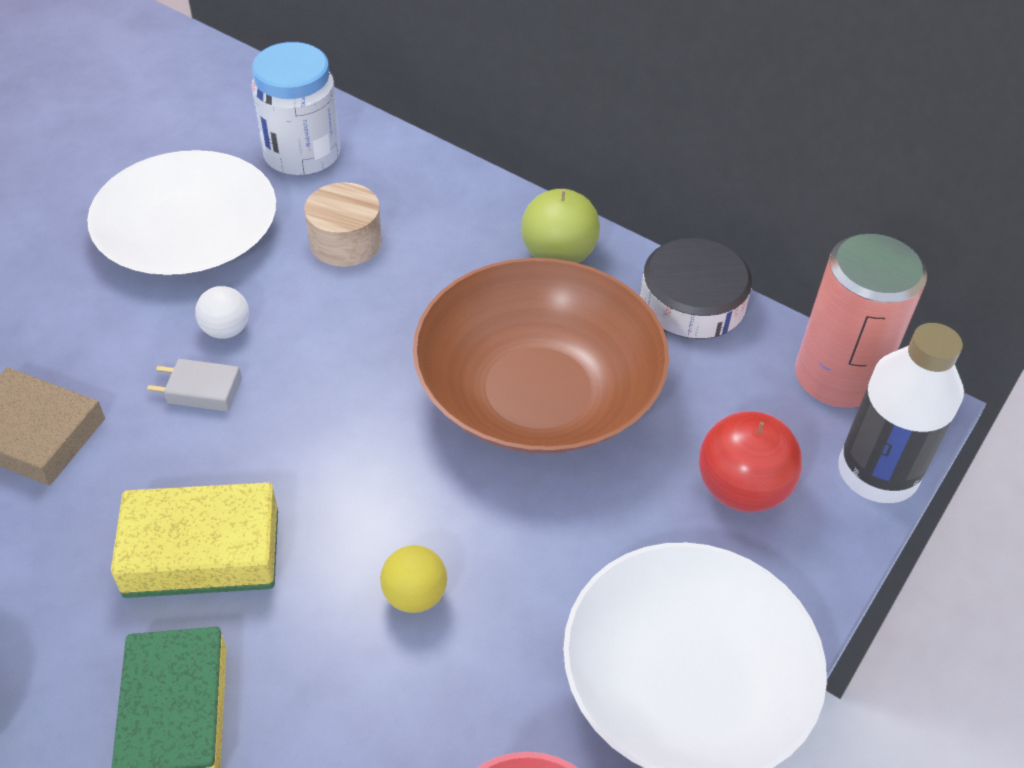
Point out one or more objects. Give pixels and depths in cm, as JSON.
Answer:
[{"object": "ball", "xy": [222, 312], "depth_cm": 87.6}, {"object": "can", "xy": [858, 316], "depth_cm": 80.0}]

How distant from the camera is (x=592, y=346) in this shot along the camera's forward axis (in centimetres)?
89.8

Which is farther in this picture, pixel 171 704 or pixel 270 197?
pixel 270 197

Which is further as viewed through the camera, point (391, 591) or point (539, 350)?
point (539, 350)

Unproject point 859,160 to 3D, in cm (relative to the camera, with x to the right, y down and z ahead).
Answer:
(30.0, -19.3, 101.3)

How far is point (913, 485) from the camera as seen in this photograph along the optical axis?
813 mm

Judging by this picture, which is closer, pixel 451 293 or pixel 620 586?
pixel 620 586

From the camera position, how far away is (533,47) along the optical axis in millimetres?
1156

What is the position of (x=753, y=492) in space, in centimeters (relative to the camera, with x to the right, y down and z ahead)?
(15.9, 7.2, 77.4)

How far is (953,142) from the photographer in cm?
94.9

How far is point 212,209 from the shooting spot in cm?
99.3

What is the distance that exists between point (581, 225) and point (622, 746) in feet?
1.367

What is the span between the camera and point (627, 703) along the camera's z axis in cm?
71.7

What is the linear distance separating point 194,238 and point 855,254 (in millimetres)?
526

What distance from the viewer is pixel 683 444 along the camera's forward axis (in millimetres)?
851

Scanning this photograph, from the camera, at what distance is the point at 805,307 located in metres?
1.159

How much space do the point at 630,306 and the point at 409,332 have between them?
17.3 cm

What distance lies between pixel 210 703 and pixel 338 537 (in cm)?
14.8
